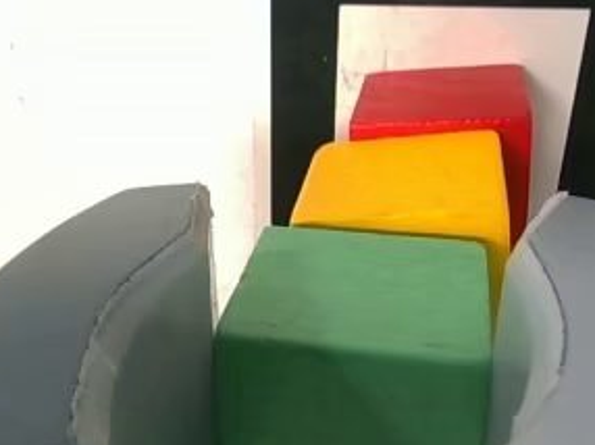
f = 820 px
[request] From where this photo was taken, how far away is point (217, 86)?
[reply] 9.2 inches
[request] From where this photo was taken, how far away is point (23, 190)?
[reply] 10.2 inches
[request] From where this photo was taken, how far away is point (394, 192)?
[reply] 6.3 inches
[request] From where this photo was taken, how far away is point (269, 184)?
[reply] 9.6 inches
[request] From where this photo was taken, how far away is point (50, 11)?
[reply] 9.0 inches
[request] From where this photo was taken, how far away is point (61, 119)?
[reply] 9.6 inches
